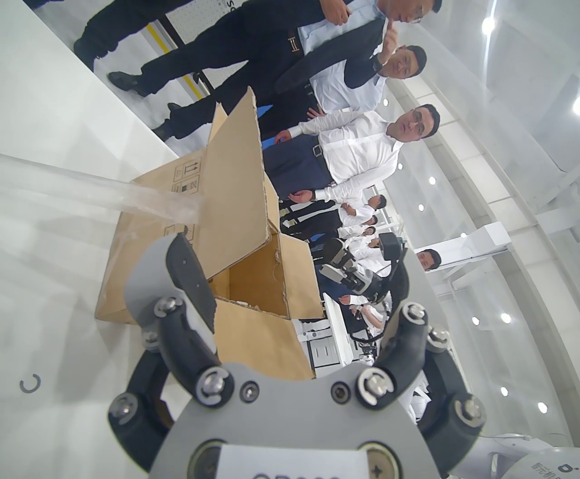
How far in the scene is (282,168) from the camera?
1.36 metres

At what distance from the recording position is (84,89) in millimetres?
323

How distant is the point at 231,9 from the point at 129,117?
1.94 m

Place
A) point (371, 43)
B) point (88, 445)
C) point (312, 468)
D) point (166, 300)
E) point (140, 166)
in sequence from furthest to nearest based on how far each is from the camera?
point (371, 43)
point (140, 166)
point (88, 445)
point (166, 300)
point (312, 468)

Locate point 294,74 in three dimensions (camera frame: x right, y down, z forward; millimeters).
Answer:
(4, -824, 1049)

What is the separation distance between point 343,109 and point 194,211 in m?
1.33

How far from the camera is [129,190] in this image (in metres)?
0.21

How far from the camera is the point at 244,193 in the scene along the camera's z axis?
8.46 inches

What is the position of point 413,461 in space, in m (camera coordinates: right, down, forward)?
(0.027, 0.051, 0.045)

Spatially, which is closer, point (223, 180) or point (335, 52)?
point (223, 180)

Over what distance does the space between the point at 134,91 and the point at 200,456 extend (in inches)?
73.60

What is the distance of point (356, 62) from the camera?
3.444ft

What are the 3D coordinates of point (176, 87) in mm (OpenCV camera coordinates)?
(-984, -1274, 1736)

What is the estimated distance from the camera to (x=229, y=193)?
0.779 feet

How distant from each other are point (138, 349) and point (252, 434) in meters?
0.36

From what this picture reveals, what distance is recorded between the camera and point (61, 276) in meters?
0.24

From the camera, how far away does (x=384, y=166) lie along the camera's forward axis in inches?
53.62

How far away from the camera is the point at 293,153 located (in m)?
1.32

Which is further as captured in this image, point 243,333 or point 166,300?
point 243,333

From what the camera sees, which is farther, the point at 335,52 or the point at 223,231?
the point at 335,52

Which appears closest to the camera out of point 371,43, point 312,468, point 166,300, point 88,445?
point 312,468

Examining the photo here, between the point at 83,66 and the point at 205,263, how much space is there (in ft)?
1.39

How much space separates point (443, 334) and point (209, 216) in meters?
0.24
